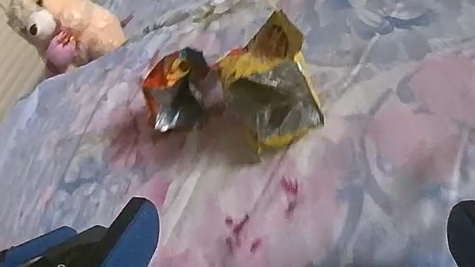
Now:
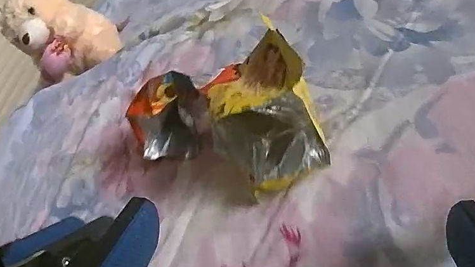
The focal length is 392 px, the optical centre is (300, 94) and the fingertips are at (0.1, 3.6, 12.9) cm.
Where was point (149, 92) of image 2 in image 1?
[164, 66]
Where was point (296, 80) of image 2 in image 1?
[297, 51]
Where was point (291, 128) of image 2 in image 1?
[290, 99]
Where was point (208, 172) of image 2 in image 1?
[215, 138]
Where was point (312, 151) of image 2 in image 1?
[309, 116]
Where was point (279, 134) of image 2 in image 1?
[279, 104]
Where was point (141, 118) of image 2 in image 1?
[155, 91]
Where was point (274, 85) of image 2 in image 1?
[278, 56]
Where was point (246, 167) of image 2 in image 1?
[251, 128]
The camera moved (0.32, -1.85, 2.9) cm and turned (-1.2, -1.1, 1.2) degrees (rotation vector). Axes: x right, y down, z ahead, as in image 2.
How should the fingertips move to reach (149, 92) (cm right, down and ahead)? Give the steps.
Same point in image 1: (164, 66)
Lens distortion: small
With the camera's turn undone = (164, 66) rotated by (1.2, 1.1, -1.2) degrees = (172, 61)
Parallax in y = 61 − 92 = -31 px
Pixels from centre = 61 − 94 = -33 px
Depth = (focal length × move down − pixels from centre × move ahead) / parallax = (392 × (-1.85) − (-33) × 2.9) / (-31) = (-725.2 − (-95.7)) / (-31) = -629.5 / (-31) = 20.3 cm
Right of the camera ≈ -8.2 cm
Down from the camera ≈ -0.1 cm
From the fingertips = (right, down, depth) − fingertips = (-8.2, -0.1, 20.3) − (0.1, 3.6, 12.9) = (-8.3, -3.7, 7.4) cm
Would the fingertips close on that exact spot? no
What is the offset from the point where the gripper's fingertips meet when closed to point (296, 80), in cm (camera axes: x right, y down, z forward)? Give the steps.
Same point in image 1: (297, 51)
Lens distortion: small
With the camera's turn undone = (297, 51) rotated by (1.2, 1.1, -1.2) degrees = (304, 43)
Parallax in y = 43 − 80 = -37 px
Pixels from centre = 43 − 94 = -51 px
Depth = (focal length × move down − pixels from centre × move ahead) / parallax = (392 × (-1.85) − (-51) × 2.9) / (-37) = (-725.2 − (-147.9)) / (-37) = -577.3 / (-37) = 15.6 cm
Right of the camera = (x − centre x) × depth / focal length = (296 − 300) × 15.6 / 392 = -0.2 cm
Down from the camera = (y − centre y) × depth / focal length = (80 − 94) × 15.6 / 392 = -0.6 cm
From the fingertips = (right, down, depth) − fingertips = (-0.2, -0.6, 15.6) − (0.1, 3.6, 12.9) = (-0.3, -4.2, 2.7) cm
Would the fingertips close on that exact spot? no
